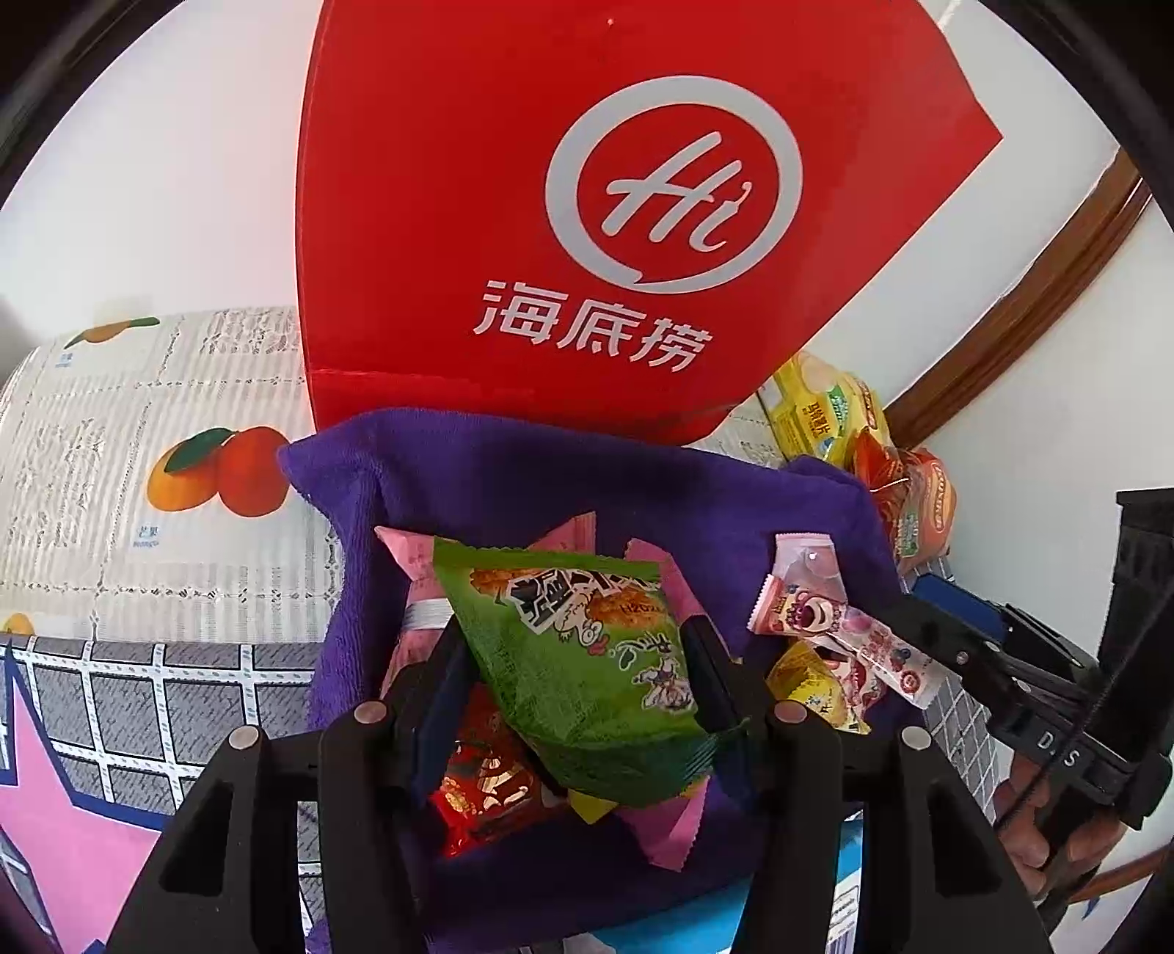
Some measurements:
Prompt: Tell me if the green snack packet would slide into a 7 centimeters opening without touching the sides. (Y/N)
Response: Y

Prompt: Depth estimate for the red paper bag, please. Measure in cm.
Response: Its depth is about 11.8 centimeters.

